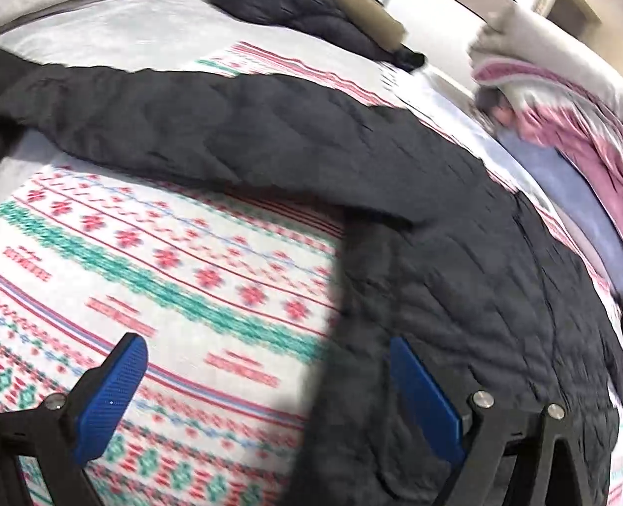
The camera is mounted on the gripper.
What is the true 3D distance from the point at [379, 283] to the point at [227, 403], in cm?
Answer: 11.3
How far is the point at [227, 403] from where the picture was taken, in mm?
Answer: 138
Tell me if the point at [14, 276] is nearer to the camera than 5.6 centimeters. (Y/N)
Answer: N
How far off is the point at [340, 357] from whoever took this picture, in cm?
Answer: 15.7
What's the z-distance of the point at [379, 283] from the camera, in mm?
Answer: 188
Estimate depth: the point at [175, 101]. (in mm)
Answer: 209
